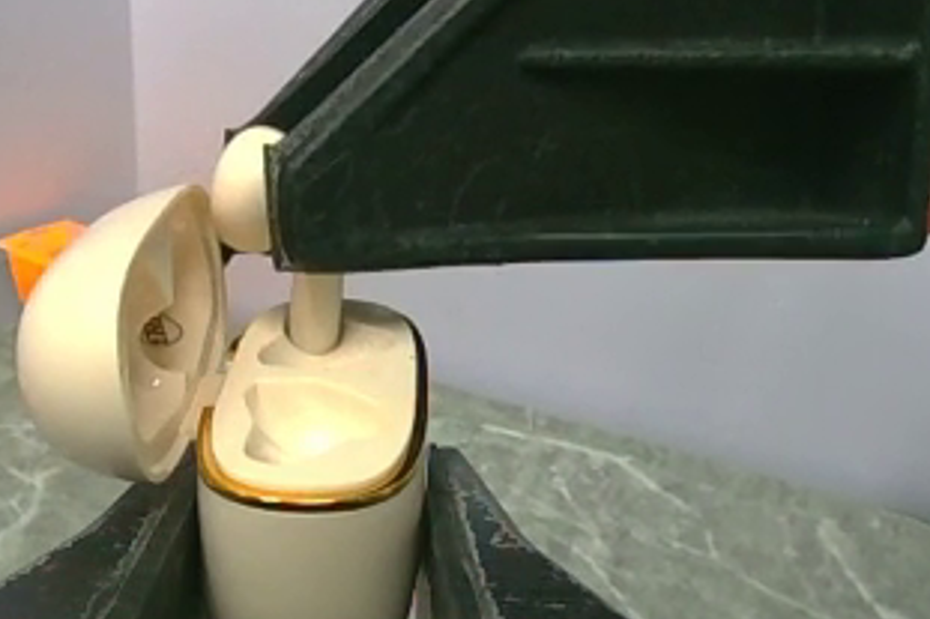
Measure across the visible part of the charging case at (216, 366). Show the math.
Real size ≈ 4.9 cm
Opposite edges: (101, 223), (408, 605)
Size in the image = √((408 − 101)² + (605 − 223)²) = 490 px
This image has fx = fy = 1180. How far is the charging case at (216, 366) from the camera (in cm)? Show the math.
Depth = focal length × real size / size in the image = 1180 × 4.9 / 490 = 11.8 cm
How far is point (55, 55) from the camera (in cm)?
88.9
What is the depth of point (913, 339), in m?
0.716
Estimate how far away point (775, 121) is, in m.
0.145
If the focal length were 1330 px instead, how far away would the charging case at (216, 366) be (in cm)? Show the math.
Depth = focal length × real size / size in the image = 1330 × 4.9 / 490 = 13.3 cm
